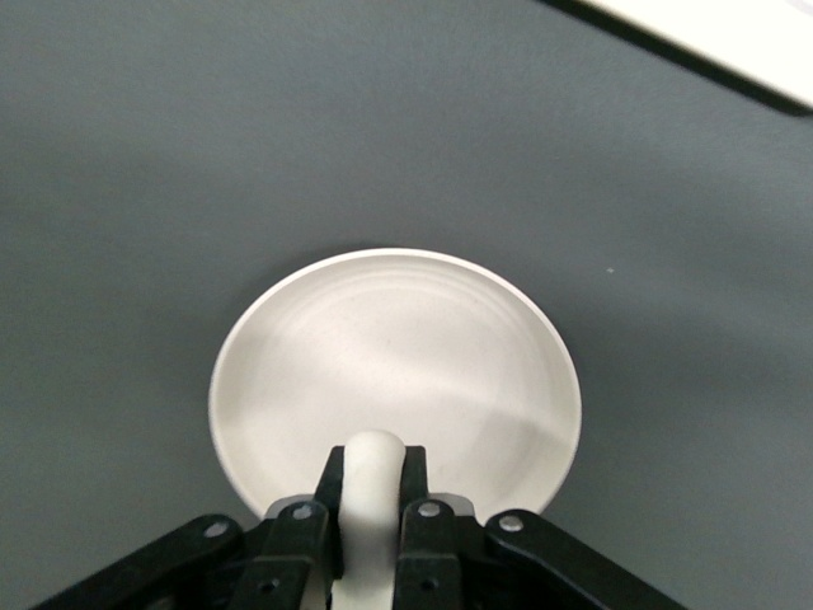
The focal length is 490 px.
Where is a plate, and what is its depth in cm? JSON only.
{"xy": [413, 343], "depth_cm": 27.8}
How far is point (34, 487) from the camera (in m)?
0.32
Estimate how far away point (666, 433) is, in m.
0.30
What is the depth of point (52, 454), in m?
0.31
